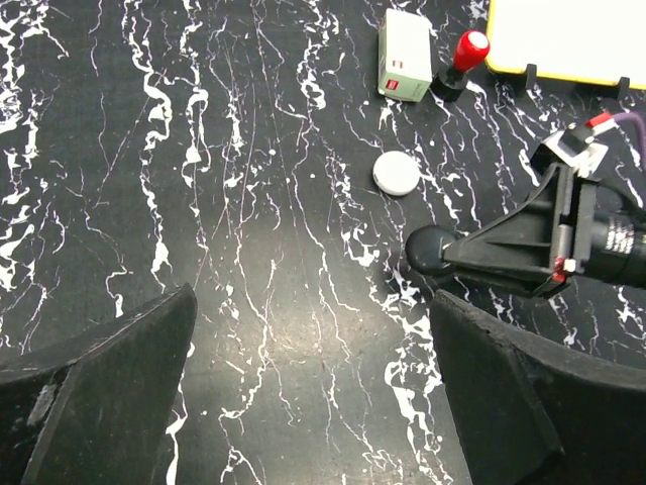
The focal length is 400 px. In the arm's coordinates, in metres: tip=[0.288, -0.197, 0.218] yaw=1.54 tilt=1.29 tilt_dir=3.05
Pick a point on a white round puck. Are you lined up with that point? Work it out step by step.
White round puck: at (396, 171)
Where the gripper would land, going straight down: (261, 361)
Offset right in the image ≈ 0.126 m
Offset up in the image ≈ 0.196 m
Image right, in the arm's axes = (cos(yaw), sin(yaw)) = (cos(1.54), sin(1.54)) = (0.031, 1.000)
Image up, in the arm's axes = (-sin(yaw), cos(yaw)) = (-1.000, 0.031)
Move = offset right × image right + offset up × image up = 0.126 × (0.031, 1.000) + 0.196 × (-1.000, 0.031) = (-0.192, 0.132) m
New position = tip + move = (0.288, -0.197) + (-0.192, 0.132) = (0.096, -0.065) m
Distance to move = √((-0.192)² + 0.132²) = 0.233 m
Lined up (within 0.02 m)? 0.233 ≥ 0.02, so no
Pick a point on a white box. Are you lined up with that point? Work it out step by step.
White box: at (405, 34)
Where the gripper would land, going straight down: (261, 361)
Offset right in the image ≈ 0.142 m
Offset up in the image ≈ 0.376 m
Image right, in the arm's axes = (cos(yaw), sin(yaw)) = (cos(1.54), sin(1.54)) = (0.031, 1.000)
Image up, in the arm's axes = (-sin(yaw), cos(yaw)) = (-1.000, 0.031)
Move = offset right × image right + offset up × image up = 0.142 × (0.031, 1.000) + 0.376 × (-1.000, 0.031) = (-0.372, 0.154) m
New position = tip + move = (0.288, -0.197) + (-0.372, 0.154) = (-0.084, -0.043) m
Distance to move = √((-0.372)² + 0.154²) = 0.403 m
Lined up (within 0.02 m)? 0.403 ≥ 0.02, so no
